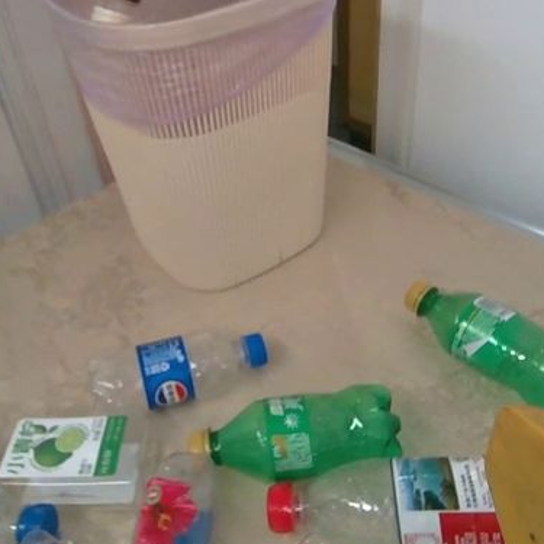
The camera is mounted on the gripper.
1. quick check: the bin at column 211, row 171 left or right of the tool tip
Left.
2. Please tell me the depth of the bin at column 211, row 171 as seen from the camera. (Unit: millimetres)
About 527 millimeters.
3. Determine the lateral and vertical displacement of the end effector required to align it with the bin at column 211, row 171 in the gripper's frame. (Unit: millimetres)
29 millimeters to the left / 120 millimeters down.
